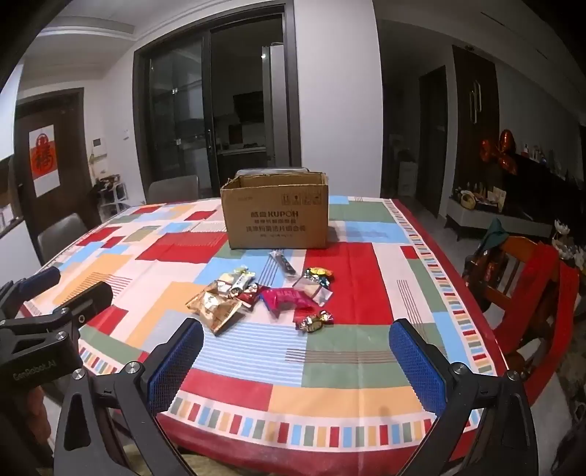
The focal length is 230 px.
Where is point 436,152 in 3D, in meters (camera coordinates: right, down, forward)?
(1.950, -1.390, 2.482)

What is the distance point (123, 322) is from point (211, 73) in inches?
76.38

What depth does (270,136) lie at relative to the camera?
1.735 meters

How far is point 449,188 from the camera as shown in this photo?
7.251 ft

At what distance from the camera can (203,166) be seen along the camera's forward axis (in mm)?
1795

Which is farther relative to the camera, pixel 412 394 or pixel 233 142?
pixel 233 142

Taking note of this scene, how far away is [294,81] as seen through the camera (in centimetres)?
126.4

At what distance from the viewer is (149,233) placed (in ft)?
2.220

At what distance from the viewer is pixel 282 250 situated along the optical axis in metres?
0.526

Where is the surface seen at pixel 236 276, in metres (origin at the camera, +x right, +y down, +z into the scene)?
(-0.115, 0.046, 0.426)

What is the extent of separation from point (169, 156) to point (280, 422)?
224.8cm

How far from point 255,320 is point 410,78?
4.105 m

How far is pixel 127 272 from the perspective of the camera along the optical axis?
18.15 inches

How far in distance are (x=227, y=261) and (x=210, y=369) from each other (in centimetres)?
27.2

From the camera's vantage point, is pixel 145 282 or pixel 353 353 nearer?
pixel 353 353

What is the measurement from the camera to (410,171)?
3.225 metres

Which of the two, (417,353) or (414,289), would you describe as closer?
(417,353)

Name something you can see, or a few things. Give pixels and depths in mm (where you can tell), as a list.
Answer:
- table [366, 348]: 279 mm
- open cardboard box [277, 214]: 480 mm
- tan packet [216, 309]: 321 mm
- red wooden chair [527, 278]
- dark stick pack [284, 261]: 449 mm
- gold candy [315, 320]: 311 mm
